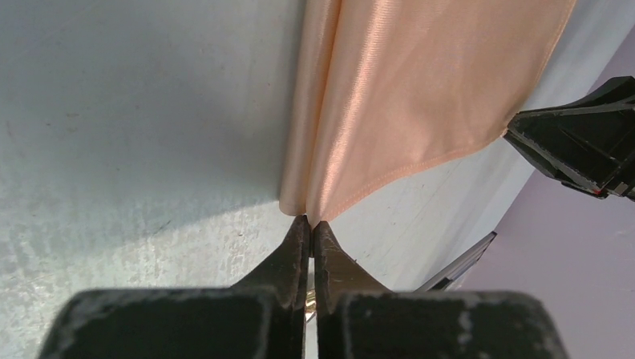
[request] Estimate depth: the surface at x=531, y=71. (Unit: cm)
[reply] 26.7 centimeters.
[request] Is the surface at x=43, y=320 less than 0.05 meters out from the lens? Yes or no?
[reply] no
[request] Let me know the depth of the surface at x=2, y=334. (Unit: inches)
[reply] Maybe 3.9 inches.
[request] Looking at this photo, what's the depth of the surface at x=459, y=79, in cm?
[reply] 20.1 centimeters or so.
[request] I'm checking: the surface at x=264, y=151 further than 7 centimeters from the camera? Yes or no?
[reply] yes
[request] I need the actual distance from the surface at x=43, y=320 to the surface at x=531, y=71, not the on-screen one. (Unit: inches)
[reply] Straight line: 12.8 inches.
